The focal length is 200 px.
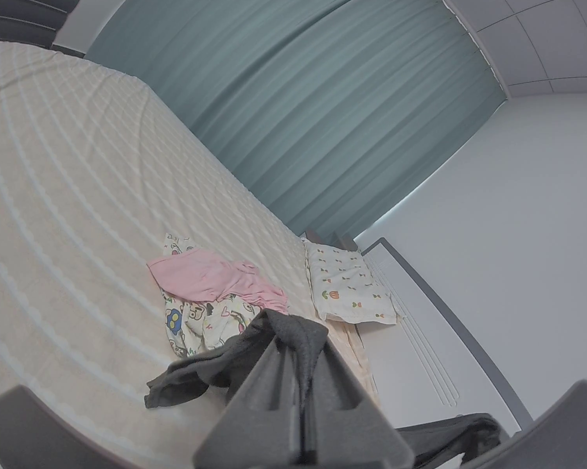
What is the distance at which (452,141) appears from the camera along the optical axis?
55.17 inches

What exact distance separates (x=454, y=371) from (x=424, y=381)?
0.11 m

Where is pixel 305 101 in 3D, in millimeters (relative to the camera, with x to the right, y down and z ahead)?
(85, -994, 1341)

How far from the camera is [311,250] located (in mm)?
1271

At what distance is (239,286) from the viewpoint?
1.533ft

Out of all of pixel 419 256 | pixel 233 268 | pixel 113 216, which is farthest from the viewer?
pixel 419 256

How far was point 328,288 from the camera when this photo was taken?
3.047ft

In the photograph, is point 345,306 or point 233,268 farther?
point 345,306

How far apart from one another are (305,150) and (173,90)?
1227 millimetres

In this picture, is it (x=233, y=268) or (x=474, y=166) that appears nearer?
(x=233, y=268)

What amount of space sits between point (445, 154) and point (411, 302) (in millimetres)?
1432

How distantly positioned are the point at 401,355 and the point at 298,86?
1.77m

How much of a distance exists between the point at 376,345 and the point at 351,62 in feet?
6.15

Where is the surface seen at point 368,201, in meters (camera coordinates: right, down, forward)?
(0.647, -0.280, 1.658)

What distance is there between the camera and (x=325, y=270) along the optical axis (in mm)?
1090

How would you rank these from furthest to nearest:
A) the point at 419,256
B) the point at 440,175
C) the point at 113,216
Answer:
1. the point at 440,175
2. the point at 419,256
3. the point at 113,216

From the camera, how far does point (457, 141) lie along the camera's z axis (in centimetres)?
139.8

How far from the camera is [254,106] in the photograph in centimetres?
135.8

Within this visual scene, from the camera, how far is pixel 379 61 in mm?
1192

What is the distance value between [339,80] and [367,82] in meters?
0.23

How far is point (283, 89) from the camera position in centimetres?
130.6

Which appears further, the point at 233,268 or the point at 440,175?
the point at 440,175

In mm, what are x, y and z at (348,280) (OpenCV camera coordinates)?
(287, 243, 1028)
